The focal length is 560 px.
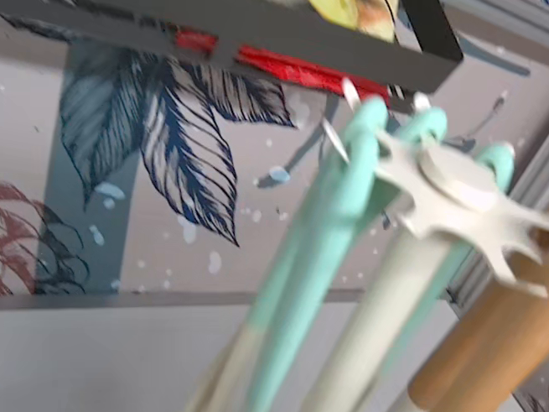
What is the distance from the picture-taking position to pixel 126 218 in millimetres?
653

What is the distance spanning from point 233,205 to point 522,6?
1.277 feet

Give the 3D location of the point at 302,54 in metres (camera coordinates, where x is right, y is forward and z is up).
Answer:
(0.022, 0.405, 0.097)

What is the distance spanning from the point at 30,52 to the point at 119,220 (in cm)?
18.6

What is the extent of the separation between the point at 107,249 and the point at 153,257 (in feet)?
0.174

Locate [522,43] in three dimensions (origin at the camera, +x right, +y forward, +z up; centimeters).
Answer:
(32.4, 71.7, 19.6)

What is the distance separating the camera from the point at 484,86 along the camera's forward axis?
0.745 meters

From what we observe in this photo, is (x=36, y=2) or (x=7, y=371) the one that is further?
(x=7, y=371)

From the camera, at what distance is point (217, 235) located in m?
0.714

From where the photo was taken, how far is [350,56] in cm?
41.7

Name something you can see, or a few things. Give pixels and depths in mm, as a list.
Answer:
- cream kitchen utensil rack (454, 207): 167 mm

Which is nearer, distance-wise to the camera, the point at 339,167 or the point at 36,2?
the point at 339,167

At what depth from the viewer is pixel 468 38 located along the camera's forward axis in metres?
0.685

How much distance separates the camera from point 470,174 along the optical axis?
6.89 inches

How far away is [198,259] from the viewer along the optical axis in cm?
71.8

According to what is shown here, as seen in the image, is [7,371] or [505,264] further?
[7,371]

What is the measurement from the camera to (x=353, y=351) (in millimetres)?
205

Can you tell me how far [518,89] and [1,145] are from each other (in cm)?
62.8
